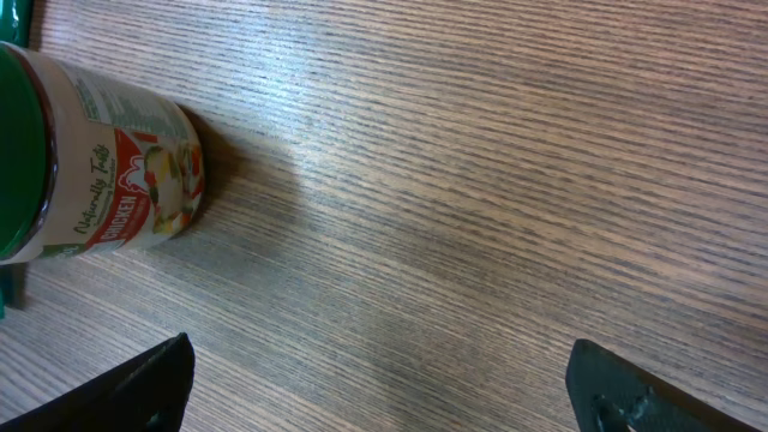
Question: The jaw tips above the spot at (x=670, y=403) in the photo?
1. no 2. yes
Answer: 2

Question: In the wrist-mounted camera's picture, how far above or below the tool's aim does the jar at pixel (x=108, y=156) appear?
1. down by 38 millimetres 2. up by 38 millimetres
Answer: 2

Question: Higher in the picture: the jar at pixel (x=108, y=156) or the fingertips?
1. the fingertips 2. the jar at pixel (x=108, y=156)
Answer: 2

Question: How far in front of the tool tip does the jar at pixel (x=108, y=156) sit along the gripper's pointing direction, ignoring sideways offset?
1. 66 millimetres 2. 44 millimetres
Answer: 2

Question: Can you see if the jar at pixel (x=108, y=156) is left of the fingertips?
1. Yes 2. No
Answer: 1

